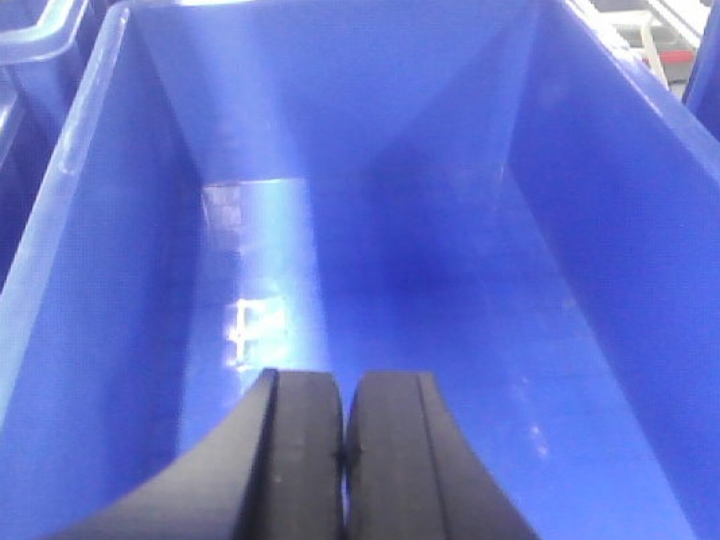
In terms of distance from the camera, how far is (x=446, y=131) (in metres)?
0.595

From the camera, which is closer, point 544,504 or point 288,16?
point 544,504

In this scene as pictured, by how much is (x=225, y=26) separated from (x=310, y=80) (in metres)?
0.080

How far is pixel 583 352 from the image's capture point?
1.508ft

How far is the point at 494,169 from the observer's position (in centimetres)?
61.7

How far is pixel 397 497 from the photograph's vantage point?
0.274 feet

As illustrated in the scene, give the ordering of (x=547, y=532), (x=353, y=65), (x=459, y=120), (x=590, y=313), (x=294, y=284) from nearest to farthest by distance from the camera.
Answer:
1. (x=547, y=532)
2. (x=590, y=313)
3. (x=294, y=284)
4. (x=353, y=65)
5. (x=459, y=120)

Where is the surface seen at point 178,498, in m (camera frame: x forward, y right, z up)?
(0.076, -0.021, -0.026)

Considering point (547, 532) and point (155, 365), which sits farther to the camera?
point (155, 365)

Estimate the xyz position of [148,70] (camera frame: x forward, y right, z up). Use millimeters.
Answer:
(509, -164, 155)

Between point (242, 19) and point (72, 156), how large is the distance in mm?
221

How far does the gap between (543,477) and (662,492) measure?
0.213 ft

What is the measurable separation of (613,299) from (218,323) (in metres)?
0.272

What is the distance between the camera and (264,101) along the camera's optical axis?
55.9 cm

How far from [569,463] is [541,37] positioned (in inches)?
12.94

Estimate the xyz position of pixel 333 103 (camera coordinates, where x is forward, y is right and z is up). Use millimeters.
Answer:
(567, -23, 143)

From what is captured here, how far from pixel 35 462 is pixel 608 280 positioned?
1.162 feet

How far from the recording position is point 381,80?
55.7 cm

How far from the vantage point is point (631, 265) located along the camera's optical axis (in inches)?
16.56

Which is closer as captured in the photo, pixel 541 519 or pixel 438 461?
pixel 438 461

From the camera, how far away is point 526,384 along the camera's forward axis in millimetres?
440

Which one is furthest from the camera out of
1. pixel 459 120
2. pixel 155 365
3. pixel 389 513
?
pixel 459 120

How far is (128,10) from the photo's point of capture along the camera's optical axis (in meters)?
0.495
